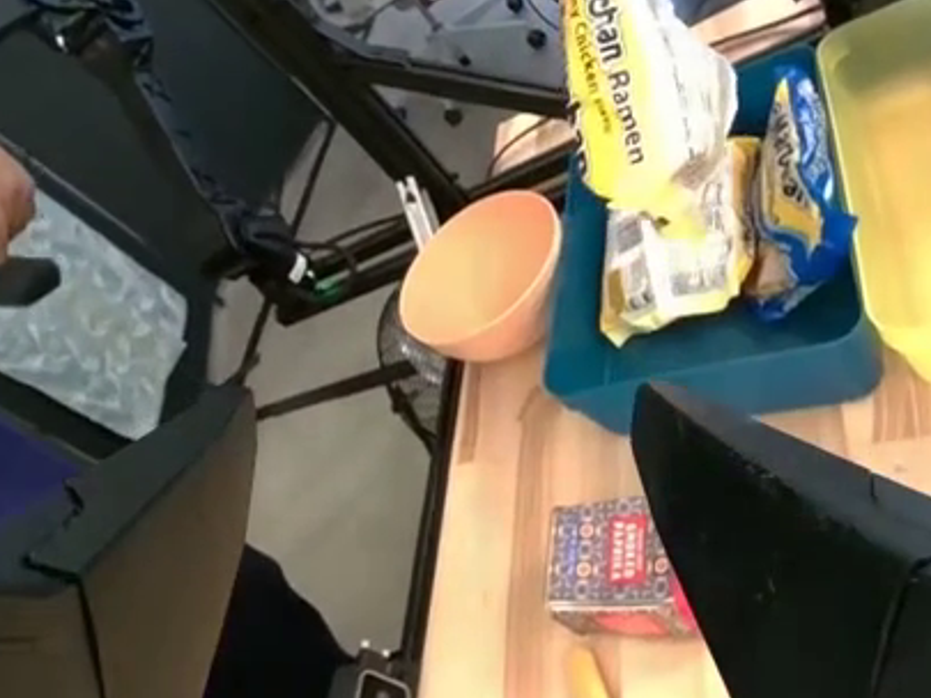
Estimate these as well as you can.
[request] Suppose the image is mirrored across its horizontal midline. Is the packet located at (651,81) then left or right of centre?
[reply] Right
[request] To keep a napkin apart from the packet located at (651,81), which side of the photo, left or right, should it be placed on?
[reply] Left
